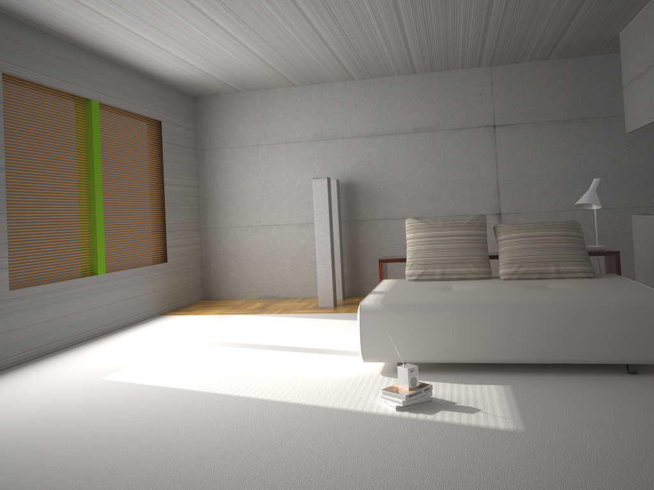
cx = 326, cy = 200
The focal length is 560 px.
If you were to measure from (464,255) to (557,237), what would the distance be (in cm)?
84

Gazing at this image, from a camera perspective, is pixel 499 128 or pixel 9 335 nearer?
pixel 9 335

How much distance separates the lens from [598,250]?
5.37 meters

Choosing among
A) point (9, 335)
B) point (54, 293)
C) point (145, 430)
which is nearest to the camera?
point (145, 430)

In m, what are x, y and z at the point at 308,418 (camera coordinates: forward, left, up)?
(3.28, 0.11, -1.27)

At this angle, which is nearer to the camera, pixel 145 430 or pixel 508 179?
pixel 145 430

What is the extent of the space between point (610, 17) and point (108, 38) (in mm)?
5312

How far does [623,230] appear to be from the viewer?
7419mm

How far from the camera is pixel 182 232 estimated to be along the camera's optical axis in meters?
8.13

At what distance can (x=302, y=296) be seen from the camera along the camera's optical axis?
8.35 m

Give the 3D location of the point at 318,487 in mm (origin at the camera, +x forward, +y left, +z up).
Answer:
(2440, 37, -1246)

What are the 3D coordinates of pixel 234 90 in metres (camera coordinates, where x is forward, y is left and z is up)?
(8.52, 1.40, 1.65)

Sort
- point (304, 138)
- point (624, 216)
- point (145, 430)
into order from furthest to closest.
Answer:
point (304, 138), point (624, 216), point (145, 430)

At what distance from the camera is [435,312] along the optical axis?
4.02 metres

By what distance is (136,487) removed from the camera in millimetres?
2534

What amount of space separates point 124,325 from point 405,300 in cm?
388

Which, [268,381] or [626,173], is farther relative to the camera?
[626,173]

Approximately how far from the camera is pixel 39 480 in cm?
266

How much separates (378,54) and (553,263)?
3380 mm

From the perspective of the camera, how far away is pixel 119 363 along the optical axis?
4.87 metres

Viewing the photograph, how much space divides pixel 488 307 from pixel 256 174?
5.22 metres

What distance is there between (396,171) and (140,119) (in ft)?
11.7

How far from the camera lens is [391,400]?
339 cm
